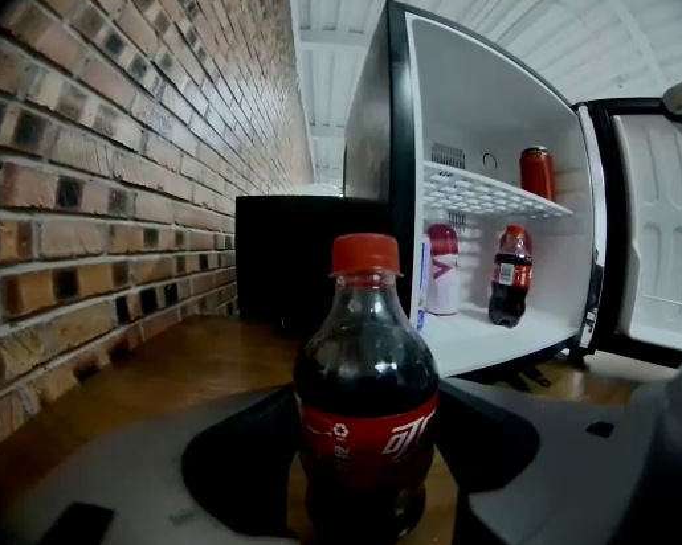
Looking at this photo, is the point @ 183,372 or the cola bottle @ 364,402 farther from where the picture was taken?
Answer:
The point @ 183,372
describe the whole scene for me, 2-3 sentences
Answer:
A dark soda bottle with a red cap and red label stands between the gripper's fingers on a wooden surface. Behind it on the right is a small open fridge with a red can on the shelf and more drinks below. A brick wall runs along the left side, with a black box-like object near it.
Could you check if the spot at pixel 413,287 is closer to the camera than 0.3m?
Answer:
Yes
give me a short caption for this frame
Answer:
Gripper at a cola bottle beside an open mini fridge
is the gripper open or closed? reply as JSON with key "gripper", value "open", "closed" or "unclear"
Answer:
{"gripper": "open"}
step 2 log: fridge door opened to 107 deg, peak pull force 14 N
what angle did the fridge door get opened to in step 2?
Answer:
107 deg
How much distance separates the camera from the white bottle @ 441,270? Roughly is fine.
Answer:
0.31m
